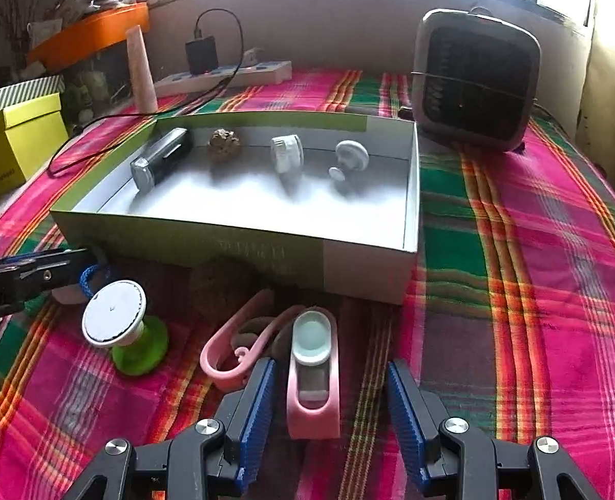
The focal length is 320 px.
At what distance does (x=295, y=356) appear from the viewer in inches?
4.20

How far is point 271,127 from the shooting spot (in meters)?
0.250

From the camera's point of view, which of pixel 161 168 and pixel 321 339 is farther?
pixel 161 168

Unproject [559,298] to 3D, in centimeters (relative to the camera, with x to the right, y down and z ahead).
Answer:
(14.5, 2.4, 13.7)

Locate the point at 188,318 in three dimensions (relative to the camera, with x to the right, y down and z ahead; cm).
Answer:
(-5.9, 3.3, 14.6)

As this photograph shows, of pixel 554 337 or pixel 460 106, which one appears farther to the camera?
pixel 460 106

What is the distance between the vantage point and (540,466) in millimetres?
46

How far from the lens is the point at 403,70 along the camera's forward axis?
510 mm

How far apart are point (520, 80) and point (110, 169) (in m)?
0.358

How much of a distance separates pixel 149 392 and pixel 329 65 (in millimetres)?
607

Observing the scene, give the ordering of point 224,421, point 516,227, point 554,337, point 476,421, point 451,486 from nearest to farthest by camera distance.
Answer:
point 451,486
point 224,421
point 476,421
point 554,337
point 516,227

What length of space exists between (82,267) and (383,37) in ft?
1.926

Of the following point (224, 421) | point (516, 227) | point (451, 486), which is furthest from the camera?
point (516, 227)

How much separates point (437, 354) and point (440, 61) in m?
0.247

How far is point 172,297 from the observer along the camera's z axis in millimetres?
155

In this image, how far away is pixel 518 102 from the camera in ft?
0.694

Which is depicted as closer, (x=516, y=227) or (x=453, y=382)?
(x=453, y=382)

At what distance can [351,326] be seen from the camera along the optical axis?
137 millimetres

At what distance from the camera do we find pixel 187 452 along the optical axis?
6.2 centimetres

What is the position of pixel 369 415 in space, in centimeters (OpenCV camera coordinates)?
(2.4, 6.4, 10.8)

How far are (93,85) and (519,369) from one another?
72.9 cm

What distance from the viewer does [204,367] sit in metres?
0.109

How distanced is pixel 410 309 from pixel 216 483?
0.373ft
